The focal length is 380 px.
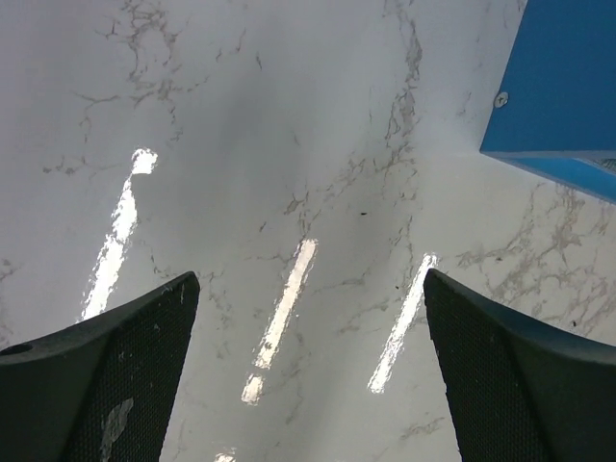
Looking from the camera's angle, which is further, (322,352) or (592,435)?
(322,352)

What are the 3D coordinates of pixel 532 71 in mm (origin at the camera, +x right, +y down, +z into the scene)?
(137, -100, 233)

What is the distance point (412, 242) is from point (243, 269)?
0.379 feet

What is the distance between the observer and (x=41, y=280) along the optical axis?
0.196 metres

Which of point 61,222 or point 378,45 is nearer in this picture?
point 61,222

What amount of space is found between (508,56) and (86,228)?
0.285 m

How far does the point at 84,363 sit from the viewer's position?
0.256 ft

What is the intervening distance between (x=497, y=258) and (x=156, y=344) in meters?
0.254

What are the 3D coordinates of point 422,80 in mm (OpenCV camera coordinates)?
(69, -97, 239)

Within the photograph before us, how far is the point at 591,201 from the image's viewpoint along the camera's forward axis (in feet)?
0.992

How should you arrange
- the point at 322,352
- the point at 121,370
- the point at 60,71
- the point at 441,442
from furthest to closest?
the point at 441,442, the point at 322,352, the point at 60,71, the point at 121,370

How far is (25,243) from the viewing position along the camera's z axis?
191 mm

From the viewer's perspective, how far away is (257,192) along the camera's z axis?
0.222 metres

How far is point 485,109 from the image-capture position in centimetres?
25.6

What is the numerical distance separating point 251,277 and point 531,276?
0.222 m

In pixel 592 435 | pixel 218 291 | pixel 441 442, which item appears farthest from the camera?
pixel 441 442

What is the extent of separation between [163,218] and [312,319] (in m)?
0.112

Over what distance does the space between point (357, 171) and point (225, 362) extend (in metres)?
0.145

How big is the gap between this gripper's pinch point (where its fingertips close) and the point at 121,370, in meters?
0.074

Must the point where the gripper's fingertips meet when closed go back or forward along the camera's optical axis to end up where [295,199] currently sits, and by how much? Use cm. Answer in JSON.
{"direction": "forward", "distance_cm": 8.0}

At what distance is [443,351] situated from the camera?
0.421ft

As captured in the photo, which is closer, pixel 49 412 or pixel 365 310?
pixel 49 412

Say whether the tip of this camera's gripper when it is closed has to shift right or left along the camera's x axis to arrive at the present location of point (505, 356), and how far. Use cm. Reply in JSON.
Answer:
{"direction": "right", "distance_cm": 4.6}

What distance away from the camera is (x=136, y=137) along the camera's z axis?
0.647 feet

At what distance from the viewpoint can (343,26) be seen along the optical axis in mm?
218

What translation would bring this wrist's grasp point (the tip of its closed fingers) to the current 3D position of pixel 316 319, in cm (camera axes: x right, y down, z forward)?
(0.3, 3.8, 9.9)

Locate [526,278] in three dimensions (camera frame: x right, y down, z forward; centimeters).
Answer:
(16.8, 3.7, 29.7)
